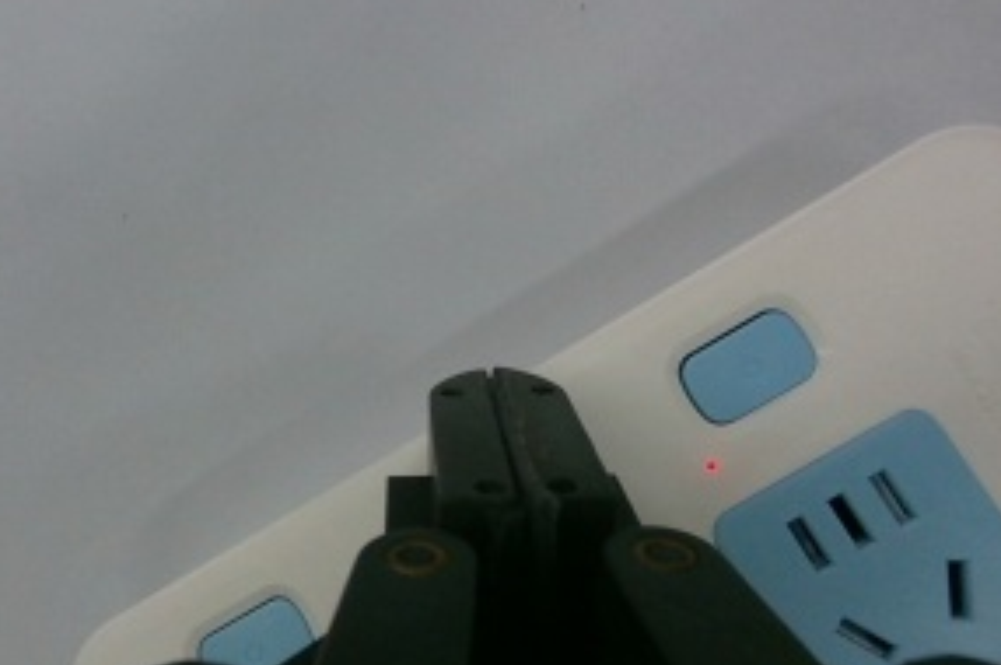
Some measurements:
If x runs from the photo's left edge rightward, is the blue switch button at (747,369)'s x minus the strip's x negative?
Yes.

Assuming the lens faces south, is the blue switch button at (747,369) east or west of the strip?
East.

